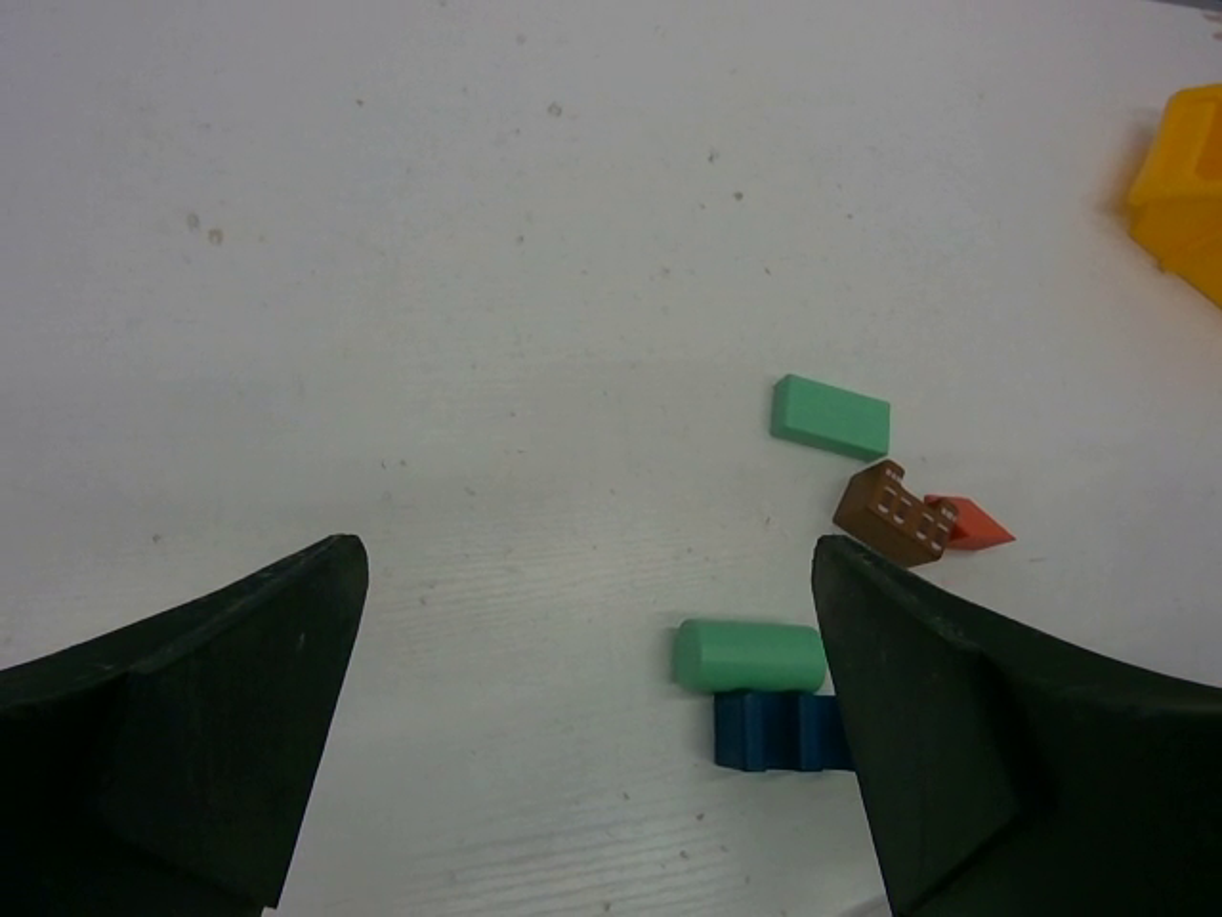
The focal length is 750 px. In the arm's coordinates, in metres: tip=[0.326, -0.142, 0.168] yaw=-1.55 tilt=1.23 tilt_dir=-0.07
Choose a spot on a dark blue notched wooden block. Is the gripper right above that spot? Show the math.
Dark blue notched wooden block: at (766, 730)
Spot straight below the gripper: (489, 674)
Error right in the image ≈ 0.110 m
Error up in the image ≈ -0.020 m
Image right, in the arm's axes = (cos(yaw), sin(yaw)) = (cos(-1.55), sin(-1.55)) = (0.021, -1.000)
Image up, in the arm's axes = (-sin(yaw), cos(yaw)) = (1.000, 0.021)
Move = error right × image right + error up × image up = 0.110 × (0.021, -1.000) + (-0.020) × (1.000, 0.021) = (-0.018, -0.110) m
Target = tip + move = (0.326, -0.142) + (-0.018, -0.110) = (0.308, -0.252) m
Distance to move = √((-0.018)² + (-0.110)²) = 0.111 m
Lined up (within 0.02 m)? 0.111 ≥ 0.02, so no
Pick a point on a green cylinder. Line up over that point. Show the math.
Green cylinder: at (718, 654)
Spot straight below the gripper: (489, 674)
Error right in the image ≈ 0.088 m
Error up in the image ≈ 0.008 m
Image right, in the arm's axes = (cos(yaw), sin(yaw)) = (cos(-1.55), sin(-1.55)) = (0.021, -1.000)
Image up, in the arm's axes = (-sin(yaw), cos(yaw)) = (1.000, 0.021)
Move = error right × image right + error up × image up = 0.088 × (0.021, -1.000) + 0.008 × (1.000, 0.021) = (0.010, -0.088) m
Target = tip + move = (0.326, -0.142) + (0.010, -0.088) = (0.336, -0.230) m
Distance to move = √(0.010² + (-0.088)²) = 0.089 m
Already lined up (within 0.02 m)? 0.089 ≥ 0.02, so no
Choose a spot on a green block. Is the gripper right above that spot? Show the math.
Green block: at (816, 415)
Spot straight below the gripper: (489, 674)
Error right in the image ≈ 0.149 m
Error up in the image ≈ 0.125 m
Image right, in the arm's axes = (cos(yaw), sin(yaw)) = (cos(-1.55), sin(-1.55)) = (0.021, -1.000)
Image up, in the arm's axes = (-sin(yaw), cos(yaw)) = (1.000, 0.021)
Move = error right × image right + error up × image up = 0.149 × (0.021, -1.000) + 0.125 × (1.000, 0.021) = (0.128, -0.146) m
Target = tip + move = (0.326, -0.142) + (0.128, -0.146) = (0.454, -0.288) m
Distance to move = √(0.128² + (-0.146)²) = 0.194 m
Lined up (within 0.02 m)? 0.194 ≥ 0.02, so no
